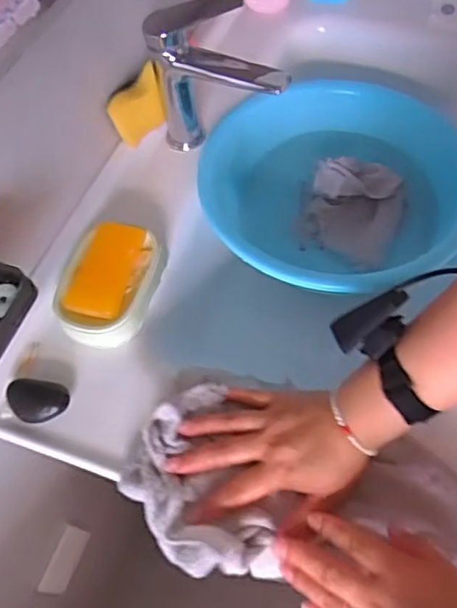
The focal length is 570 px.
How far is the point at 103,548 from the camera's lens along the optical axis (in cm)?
107.1

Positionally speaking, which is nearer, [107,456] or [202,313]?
[107,456]

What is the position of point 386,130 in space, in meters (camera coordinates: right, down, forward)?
(0.234, -0.259, 0.788)

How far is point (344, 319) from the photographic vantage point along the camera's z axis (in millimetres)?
509

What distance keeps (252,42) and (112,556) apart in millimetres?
913

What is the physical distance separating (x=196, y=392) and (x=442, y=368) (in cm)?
25.0

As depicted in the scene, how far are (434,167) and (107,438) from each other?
21.01 inches

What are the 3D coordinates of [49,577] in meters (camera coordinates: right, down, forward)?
(-0.260, 0.395, 0.985)

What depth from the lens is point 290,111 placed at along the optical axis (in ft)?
2.67

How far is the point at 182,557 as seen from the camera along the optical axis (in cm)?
53.1

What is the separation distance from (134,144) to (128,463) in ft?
1.26

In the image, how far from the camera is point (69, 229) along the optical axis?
2.372 ft

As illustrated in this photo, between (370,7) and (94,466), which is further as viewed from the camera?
(370,7)

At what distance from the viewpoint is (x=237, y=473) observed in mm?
554

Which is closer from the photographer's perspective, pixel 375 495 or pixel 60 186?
pixel 375 495

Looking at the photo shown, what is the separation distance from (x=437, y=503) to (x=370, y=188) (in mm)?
424

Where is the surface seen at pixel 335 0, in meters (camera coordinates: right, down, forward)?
(0.179, -0.517, 0.873)

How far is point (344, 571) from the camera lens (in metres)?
0.47

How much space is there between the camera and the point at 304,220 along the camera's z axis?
77.6 centimetres

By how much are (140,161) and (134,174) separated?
20 mm

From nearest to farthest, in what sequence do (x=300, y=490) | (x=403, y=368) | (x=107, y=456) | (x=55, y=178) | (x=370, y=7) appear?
(x=403, y=368) < (x=300, y=490) < (x=107, y=456) < (x=55, y=178) < (x=370, y=7)

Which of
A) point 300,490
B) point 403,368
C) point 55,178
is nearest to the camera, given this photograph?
point 403,368

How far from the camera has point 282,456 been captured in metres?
0.54
